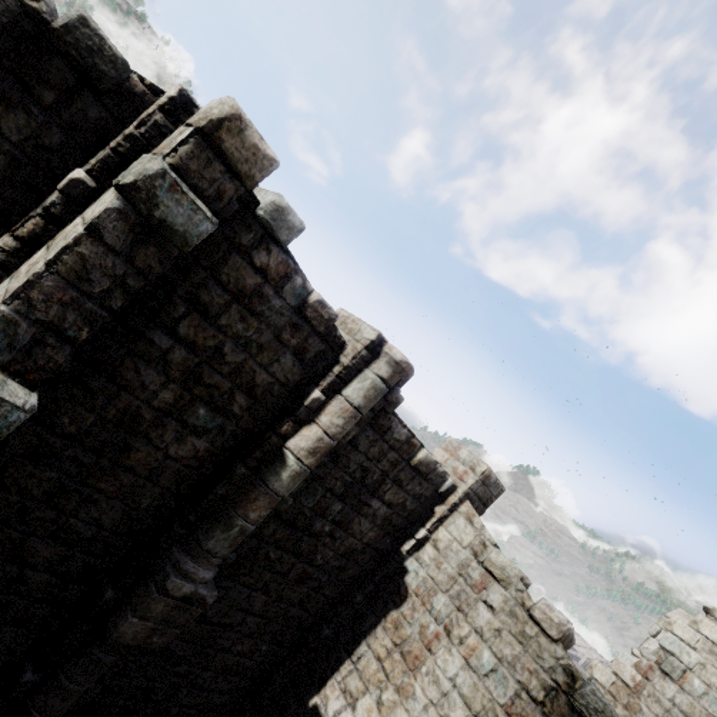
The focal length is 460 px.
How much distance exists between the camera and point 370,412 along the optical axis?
8.01 m

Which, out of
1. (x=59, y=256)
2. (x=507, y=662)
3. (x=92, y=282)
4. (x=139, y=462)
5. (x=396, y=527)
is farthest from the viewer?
(x=396, y=527)

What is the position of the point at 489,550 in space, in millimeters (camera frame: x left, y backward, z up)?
(-2647, -9683, -3973)

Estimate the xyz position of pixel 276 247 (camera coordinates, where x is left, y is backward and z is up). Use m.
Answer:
(1.16, -6.21, 1.52)

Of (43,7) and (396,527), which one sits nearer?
(43,7)

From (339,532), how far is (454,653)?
3053 millimetres

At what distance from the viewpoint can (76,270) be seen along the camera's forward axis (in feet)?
13.2

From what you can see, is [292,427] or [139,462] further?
[292,427]

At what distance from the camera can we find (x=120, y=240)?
13.6 feet

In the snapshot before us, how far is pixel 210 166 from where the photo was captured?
4402mm

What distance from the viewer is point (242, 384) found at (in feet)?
22.2

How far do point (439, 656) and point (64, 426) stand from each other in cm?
787

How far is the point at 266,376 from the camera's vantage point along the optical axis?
6.93 m

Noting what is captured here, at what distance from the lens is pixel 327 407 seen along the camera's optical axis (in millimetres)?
7369

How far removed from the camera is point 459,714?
26.8 feet

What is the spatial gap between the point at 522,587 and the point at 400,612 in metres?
2.54

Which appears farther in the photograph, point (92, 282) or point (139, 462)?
point (139, 462)

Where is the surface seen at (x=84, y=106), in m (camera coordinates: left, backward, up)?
(2.82, -4.48, 2.59)

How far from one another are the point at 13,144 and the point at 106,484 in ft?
14.3

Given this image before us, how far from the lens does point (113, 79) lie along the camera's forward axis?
4.45 meters

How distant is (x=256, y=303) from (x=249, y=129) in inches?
97.7

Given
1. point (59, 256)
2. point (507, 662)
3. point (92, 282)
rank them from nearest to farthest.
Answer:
point (59, 256) < point (92, 282) < point (507, 662)

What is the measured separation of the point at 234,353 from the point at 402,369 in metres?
2.71
